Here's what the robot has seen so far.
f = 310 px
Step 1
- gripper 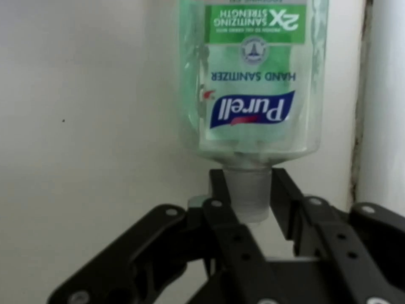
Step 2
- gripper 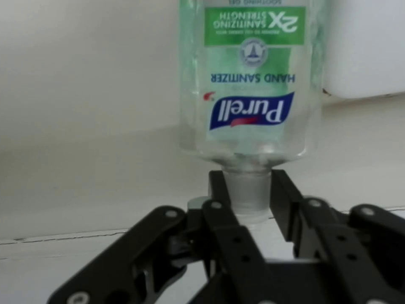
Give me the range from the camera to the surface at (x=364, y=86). 23.6 centimeters
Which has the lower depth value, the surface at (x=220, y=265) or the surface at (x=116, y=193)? The surface at (x=220, y=265)
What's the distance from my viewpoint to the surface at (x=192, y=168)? 26.0 centimeters
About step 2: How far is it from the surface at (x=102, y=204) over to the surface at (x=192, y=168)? 8.2 centimeters
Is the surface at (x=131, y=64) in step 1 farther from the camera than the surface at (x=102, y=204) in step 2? No
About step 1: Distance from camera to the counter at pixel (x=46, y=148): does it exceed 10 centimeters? Yes
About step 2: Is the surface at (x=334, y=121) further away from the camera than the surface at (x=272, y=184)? Yes
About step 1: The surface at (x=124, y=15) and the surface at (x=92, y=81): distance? 4.3 centimeters
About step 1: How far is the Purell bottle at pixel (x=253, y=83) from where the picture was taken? 13.6 centimeters
